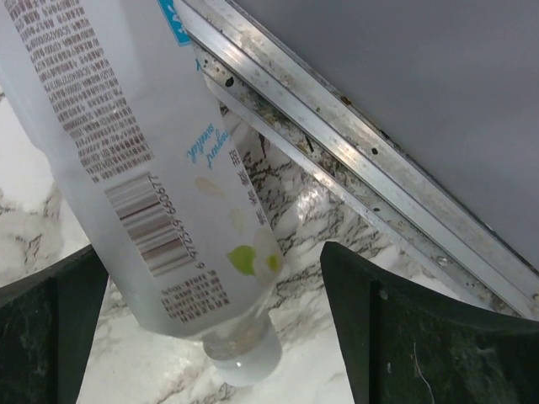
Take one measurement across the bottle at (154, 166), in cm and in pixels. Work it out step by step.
True span ≈ 5.2 cm
Opposite edges: (72, 210), (225, 130)
Span in the image = √((225 - 72)² + (210 - 130)²) = 173 px
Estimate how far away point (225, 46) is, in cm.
17.0
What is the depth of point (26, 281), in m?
0.10
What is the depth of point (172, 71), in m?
0.10
